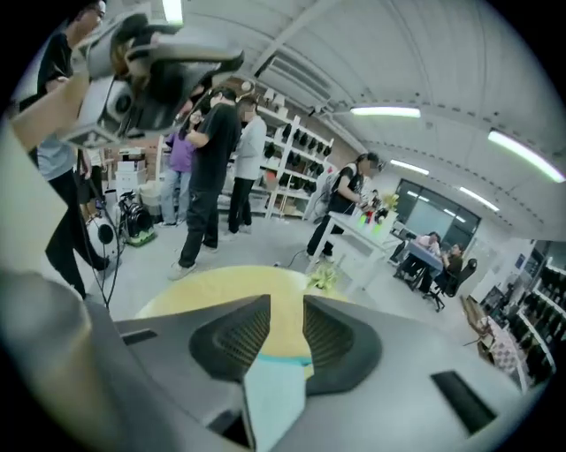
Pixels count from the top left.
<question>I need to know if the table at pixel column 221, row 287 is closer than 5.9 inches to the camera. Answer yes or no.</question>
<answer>No</answer>
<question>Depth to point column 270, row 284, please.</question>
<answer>36.3 centimeters</answer>
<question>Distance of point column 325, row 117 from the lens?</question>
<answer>257.4 centimeters</answer>
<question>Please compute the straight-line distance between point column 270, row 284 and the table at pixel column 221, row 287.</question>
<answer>13.2 centimeters</answer>
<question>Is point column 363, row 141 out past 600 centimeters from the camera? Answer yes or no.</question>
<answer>No</answer>
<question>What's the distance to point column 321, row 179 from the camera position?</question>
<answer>302.6 centimeters</answer>
